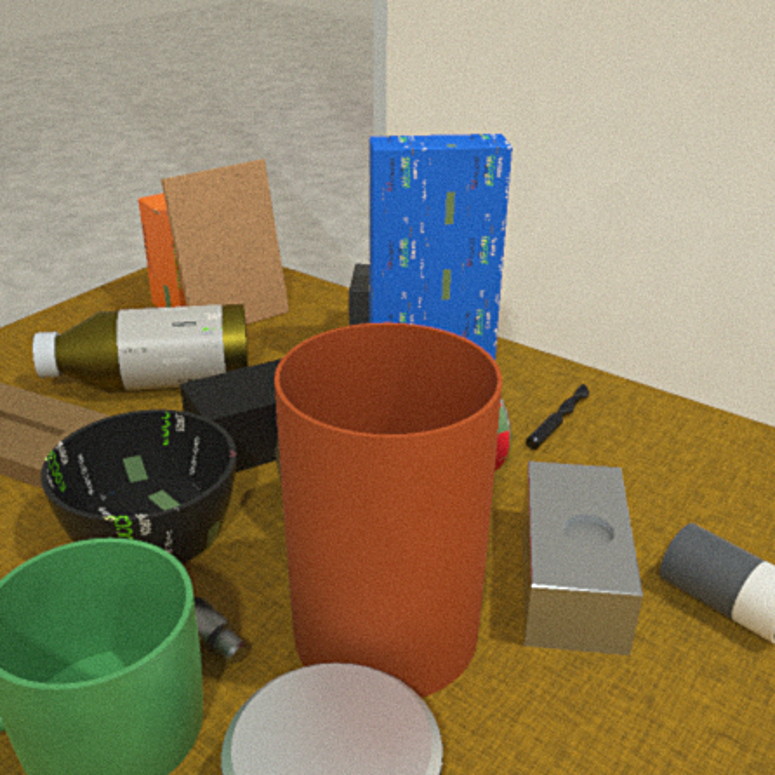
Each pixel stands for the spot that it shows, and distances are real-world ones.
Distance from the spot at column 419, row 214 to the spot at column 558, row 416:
15.8 cm
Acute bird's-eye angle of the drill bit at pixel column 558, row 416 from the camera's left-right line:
55 deg
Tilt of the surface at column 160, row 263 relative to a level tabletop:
90 deg
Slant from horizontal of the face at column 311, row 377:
90 deg
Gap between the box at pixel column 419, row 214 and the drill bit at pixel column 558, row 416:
6.0 cm
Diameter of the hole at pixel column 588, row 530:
2.5 cm
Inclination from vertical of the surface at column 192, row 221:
12 deg
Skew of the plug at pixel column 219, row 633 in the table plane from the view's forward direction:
44 deg
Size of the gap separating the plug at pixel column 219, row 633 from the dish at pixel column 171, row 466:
3.3 cm
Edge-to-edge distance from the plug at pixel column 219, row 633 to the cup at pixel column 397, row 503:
2.3 cm
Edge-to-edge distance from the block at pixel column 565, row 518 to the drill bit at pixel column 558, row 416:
6.6 cm
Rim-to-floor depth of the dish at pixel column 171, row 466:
4.0 cm
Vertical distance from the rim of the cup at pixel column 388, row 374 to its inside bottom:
14.1 cm
